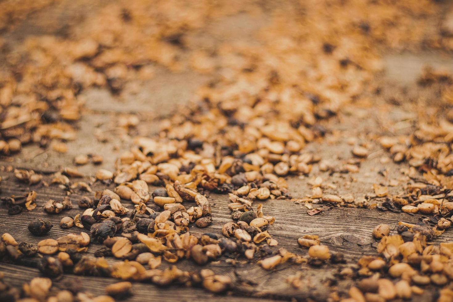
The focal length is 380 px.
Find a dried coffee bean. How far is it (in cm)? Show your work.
Location: (216, 283)
Edge pixels: (202, 284), (230, 282)
Span in pixels = √((230 − 202)² + (284 − 282)²) = 28 px
Physical span ≈ 1.1 cm
Distance = focal length × physical span ÷ span in pixels = 380 × 1.1 ÷ 28 = 14.9 cm
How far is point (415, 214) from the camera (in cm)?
18.3
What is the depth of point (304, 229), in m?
0.178
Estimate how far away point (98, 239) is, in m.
0.169
